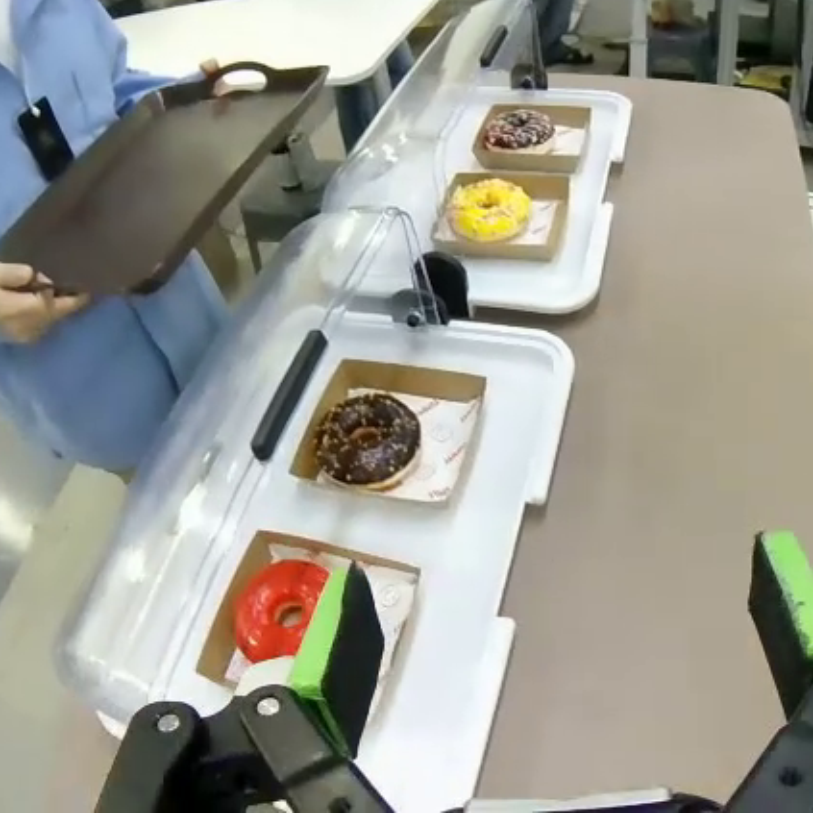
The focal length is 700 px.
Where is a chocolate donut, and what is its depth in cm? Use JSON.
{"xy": [368, 443], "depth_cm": 58.2}
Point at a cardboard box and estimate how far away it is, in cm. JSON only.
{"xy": [537, 245], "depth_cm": 76.3}
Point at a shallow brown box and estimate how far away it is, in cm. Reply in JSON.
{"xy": [218, 654], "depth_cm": 44.6}
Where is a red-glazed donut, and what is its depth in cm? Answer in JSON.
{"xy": [277, 602], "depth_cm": 46.9}
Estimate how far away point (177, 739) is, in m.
0.083
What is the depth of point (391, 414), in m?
0.600
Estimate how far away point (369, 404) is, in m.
0.609
